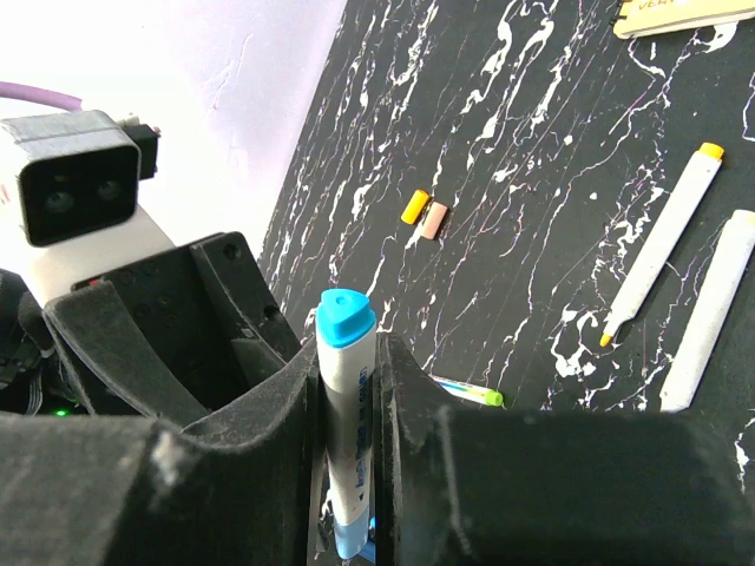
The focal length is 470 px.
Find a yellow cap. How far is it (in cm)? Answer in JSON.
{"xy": [420, 197], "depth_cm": 41.0}
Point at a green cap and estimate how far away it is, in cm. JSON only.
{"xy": [493, 397], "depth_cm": 29.7}
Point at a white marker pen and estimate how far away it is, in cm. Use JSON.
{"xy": [345, 317], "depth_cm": 10.2}
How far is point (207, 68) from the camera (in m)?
0.653
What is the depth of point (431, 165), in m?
0.421
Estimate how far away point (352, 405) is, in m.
0.115
